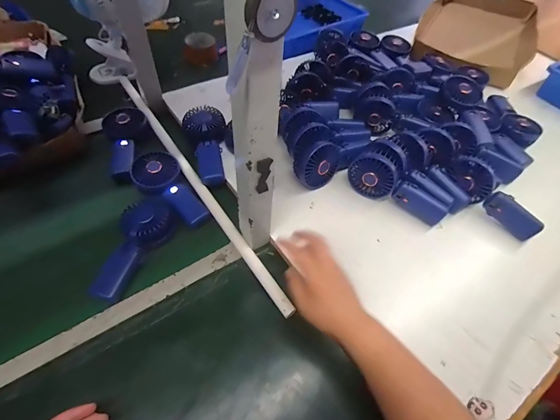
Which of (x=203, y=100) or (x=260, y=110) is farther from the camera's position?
(x=203, y=100)

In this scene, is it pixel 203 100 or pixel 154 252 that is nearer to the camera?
pixel 154 252

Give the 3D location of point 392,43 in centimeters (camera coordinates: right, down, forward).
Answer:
(31.4, -46.5, 90.7)

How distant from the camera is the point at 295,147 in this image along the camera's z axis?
1.950 ft

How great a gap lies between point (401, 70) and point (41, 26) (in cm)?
91.2

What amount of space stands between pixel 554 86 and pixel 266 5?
913 millimetres

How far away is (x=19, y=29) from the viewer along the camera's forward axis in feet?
2.636

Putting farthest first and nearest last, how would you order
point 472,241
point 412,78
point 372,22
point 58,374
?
point 372,22 > point 412,78 > point 472,241 > point 58,374

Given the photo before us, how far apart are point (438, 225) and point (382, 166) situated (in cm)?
15.5

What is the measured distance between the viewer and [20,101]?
60.0 centimetres

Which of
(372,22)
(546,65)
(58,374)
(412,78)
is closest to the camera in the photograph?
(58,374)

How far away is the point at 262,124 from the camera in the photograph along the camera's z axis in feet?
1.126

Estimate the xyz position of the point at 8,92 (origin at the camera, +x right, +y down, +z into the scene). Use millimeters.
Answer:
(-490, -213, 586)

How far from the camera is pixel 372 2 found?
1410 millimetres

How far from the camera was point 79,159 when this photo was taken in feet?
2.043

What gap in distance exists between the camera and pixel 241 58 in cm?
26.3

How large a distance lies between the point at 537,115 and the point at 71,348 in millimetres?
1097

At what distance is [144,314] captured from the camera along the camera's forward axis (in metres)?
0.470

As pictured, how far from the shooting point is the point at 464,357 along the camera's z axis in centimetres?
45.9

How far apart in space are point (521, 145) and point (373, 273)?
0.476 metres

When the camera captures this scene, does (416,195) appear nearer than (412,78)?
Yes

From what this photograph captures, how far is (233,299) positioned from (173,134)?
1.275 ft

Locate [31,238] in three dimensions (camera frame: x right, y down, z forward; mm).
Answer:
(-409, 47, 536)
